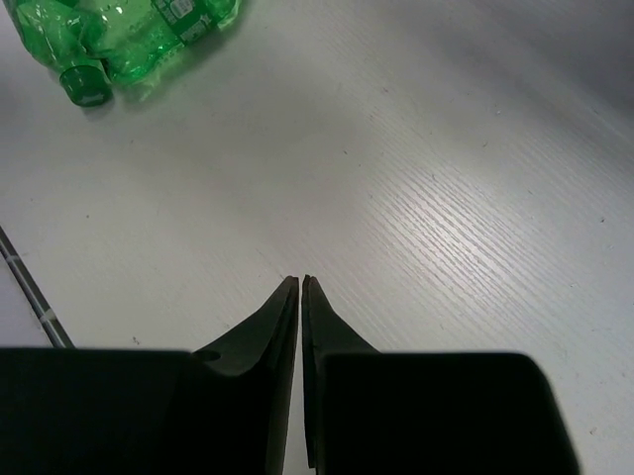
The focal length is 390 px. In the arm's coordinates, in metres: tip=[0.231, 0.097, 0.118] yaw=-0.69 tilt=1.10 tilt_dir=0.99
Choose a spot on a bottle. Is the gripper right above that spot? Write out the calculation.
Bottle: pixel (47, 24)
Going straight down, the gripper lands at: (342, 301)
Gap right in the picture ~ -0.217 m
Gap up in the picture ~ 0.205 m
Picture right, in the arm's axes = (cos(yaw), sin(yaw)) = (cos(-0.69), sin(-0.69)) = (0.771, -0.637)
Picture up, in the arm's axes = (-sin(yaw), cos(yaw)) = (0.637, 0.771)
Move = gap right * picture right + gap up * picture up = -0.217 * (0.771, -0.637) + 0.205 * (0.637, 0.771) = (-0.037, 0.296) m
Goal = tip + move = (0.231, 0.097) + (-0.037, 0.296) = (0.194, 0.393) m
Length of the move = sqrt((-0.037)**2 + 0.296**2) = 0.298 m
Lined up (within 0.02 m)? 0.298 >= 0.02, so no
